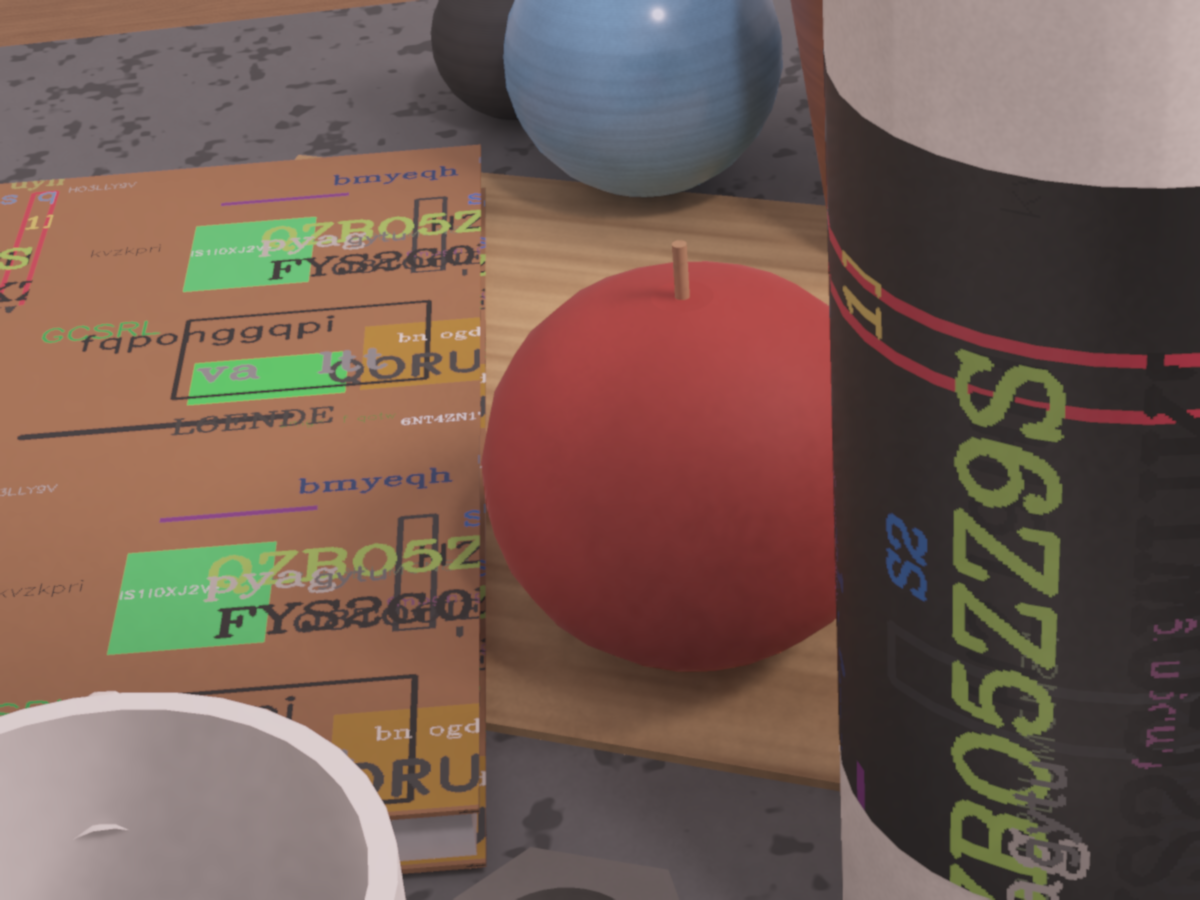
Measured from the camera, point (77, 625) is four hundred forty-five millimetres away.
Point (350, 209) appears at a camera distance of five hundred seventy-four millimetres.
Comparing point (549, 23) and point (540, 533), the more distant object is point (549, 23).
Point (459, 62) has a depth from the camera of six hundred twenty millimetres.
